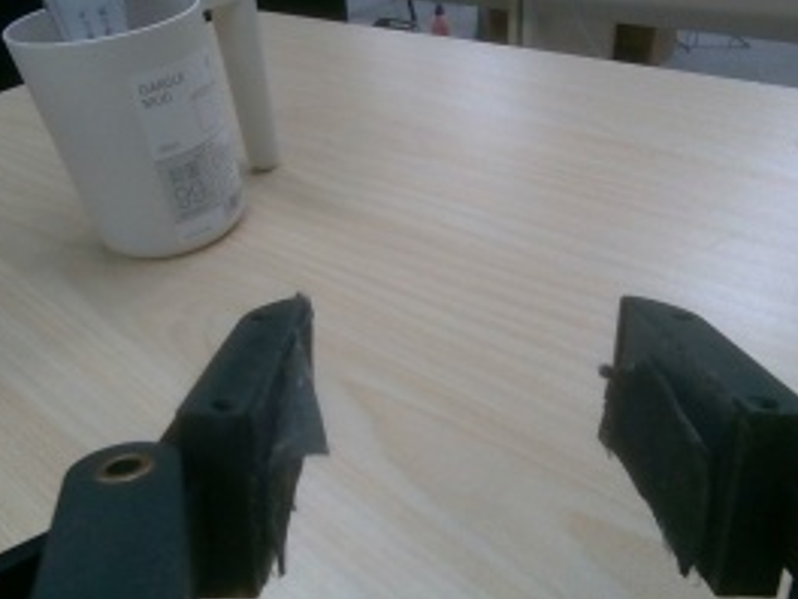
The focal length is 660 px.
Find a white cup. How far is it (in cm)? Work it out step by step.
Location: (125, 89)
Edges: (106, 37), (178, 252)
Span in the image = sqrt((178 - 106)^2 + (252 - 37)^2) = 227 px
Actual span ≈ 9.2 cm
Depth = focal length * actual span / span in the image = 660 * 9.2 / 227 = 26.7 cm
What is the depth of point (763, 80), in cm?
203.0
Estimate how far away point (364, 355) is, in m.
0.23
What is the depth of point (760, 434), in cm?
6.9
